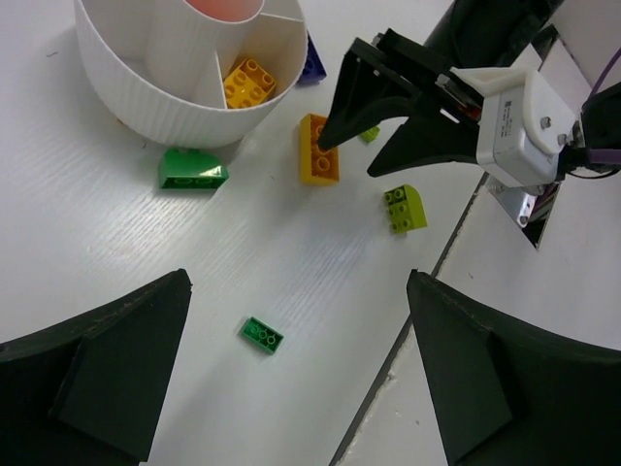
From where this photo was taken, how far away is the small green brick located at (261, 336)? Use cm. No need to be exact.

About 31 centimeters

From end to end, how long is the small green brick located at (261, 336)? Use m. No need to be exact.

About 0.04 meters

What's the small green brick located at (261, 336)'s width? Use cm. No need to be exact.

About 2 centimeters

